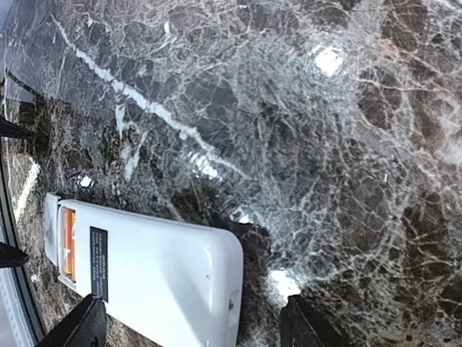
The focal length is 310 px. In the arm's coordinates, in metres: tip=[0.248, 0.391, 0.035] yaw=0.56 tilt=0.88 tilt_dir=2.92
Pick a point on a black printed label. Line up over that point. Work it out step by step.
Black printed label: pixel (98, 235)
Spot straight below the gripper: (207, 307)
Error right in the picture ~ -0.067 m
Error up in the picture ~ 0.019 m
Picture right, in the arm's axes = (cos(yaw), sin(yaw)) = (cos(0.56), sin(0.56)) = (0.847, 0.531)
Picture up, in the arm's axes = (-sin(yaw), cos(yaw)) = (-0.531, 0.847)
Move = error right * picture right + error up * picture up = -0.067 * (0.847, 0.531) + 0.019 * (-0.531, 0.847) = (-0.067, -0.019) m
New position = tip + move = (0.248, 0.391) + (-0.067, -0.019) = (0.181, 0.372) m
Distance to move = sqrt((-0.067)**2 + (-0.019)**2) = 0.070 m
Lined up to begin with (within 0.02 m)? 0.070 >= 0.02, so no
